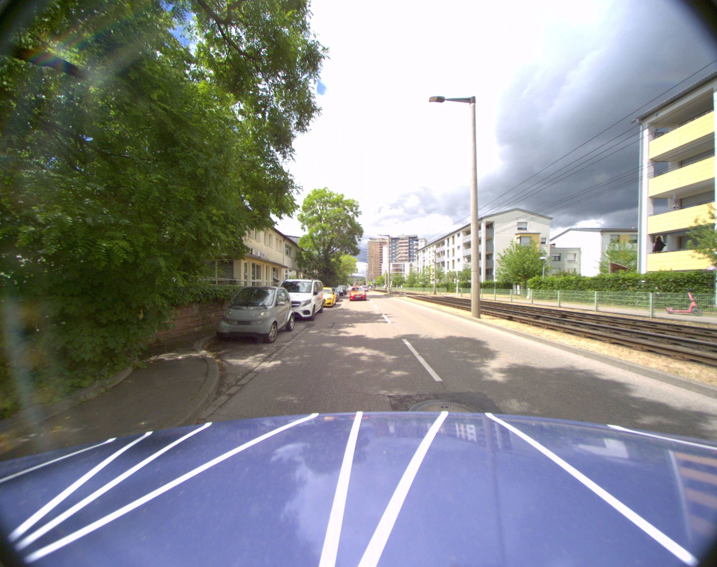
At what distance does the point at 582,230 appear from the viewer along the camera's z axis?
45447 mm

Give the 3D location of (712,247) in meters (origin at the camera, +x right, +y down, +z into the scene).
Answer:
(16.28, -1.78, 11.64)

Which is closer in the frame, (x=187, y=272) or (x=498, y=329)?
(x=187, y=272)

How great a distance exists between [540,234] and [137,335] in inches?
2110

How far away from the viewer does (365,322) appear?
1121 centimetres

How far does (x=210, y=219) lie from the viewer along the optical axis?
10.4 ft

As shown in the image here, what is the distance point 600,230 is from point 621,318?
138 feet

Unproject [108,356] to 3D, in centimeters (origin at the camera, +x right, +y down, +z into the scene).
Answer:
(-324, 90, 324)

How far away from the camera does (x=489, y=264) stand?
44665 mm

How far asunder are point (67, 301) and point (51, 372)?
105 centimetres

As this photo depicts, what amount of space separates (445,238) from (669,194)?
4594 centimetres

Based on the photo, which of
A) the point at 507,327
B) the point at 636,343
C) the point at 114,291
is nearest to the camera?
the point at 114,291

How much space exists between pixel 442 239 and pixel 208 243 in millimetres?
67708

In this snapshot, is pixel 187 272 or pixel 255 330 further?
pixel 255 330

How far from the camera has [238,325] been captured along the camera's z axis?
21.4 ft

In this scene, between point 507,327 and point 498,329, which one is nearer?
point 498,329

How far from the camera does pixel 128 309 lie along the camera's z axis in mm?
2938

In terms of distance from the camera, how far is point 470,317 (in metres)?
12.3

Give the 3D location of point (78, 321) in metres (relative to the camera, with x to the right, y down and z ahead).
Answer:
(-3.44, 0.44, 3.08)

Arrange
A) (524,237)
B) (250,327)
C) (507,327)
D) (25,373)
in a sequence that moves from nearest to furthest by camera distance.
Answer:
(25,373), (250,327), (507,327), (524,237)

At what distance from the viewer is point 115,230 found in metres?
2.61

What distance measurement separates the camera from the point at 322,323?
11129 millimetres

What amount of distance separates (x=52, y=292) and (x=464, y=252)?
56.6 meters
